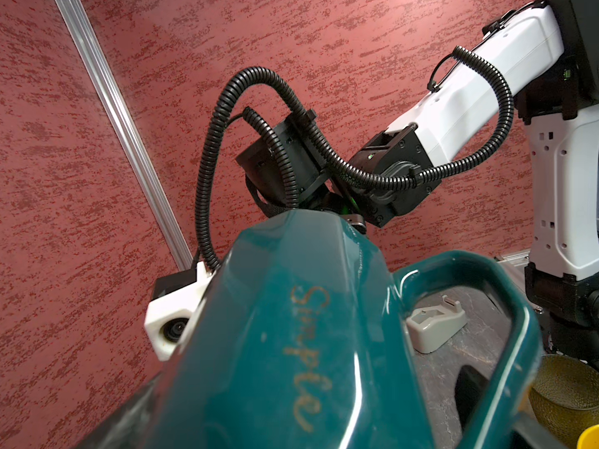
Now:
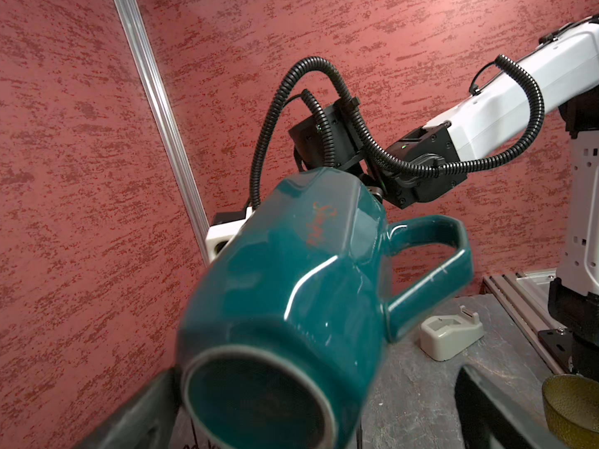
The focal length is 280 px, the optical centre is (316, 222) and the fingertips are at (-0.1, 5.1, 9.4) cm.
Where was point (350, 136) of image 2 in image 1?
[310, 154]
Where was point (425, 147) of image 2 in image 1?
[395, 154]
